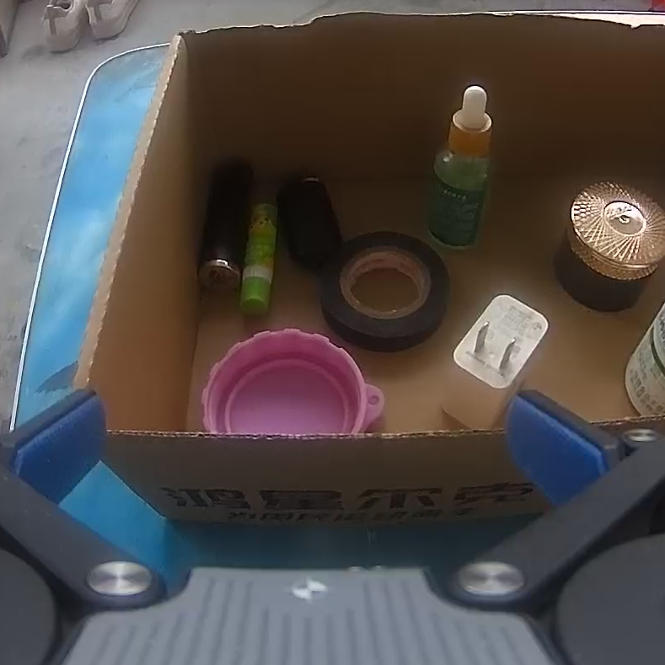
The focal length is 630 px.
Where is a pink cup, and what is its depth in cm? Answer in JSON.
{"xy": [289, 383], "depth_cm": 29.1}
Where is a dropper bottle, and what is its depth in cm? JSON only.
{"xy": [462, 176], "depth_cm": 30.6}
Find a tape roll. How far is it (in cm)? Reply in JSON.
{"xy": [386, 292], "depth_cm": 32.4}
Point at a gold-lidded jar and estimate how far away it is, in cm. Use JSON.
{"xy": [614, 248], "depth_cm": 28.3}
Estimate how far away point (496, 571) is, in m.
0.062
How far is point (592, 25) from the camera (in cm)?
28.9
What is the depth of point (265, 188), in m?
0.371
